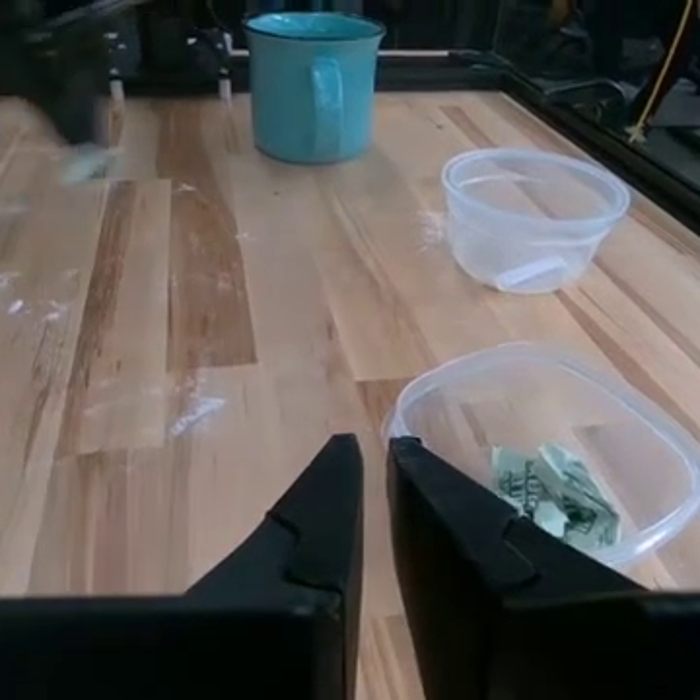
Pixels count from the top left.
Question: Going by the image alone, is the container at 508,185 on the right or the left of the teal mug?
Answer: right

Question: Please say whether the container at 508,185 is narrow enough for gripper fingers that open to 6 cm. True or false?
Answer: False

Question: Regarding the picture, is the container at 508,185 down or up from the teal mug?
Answer: down

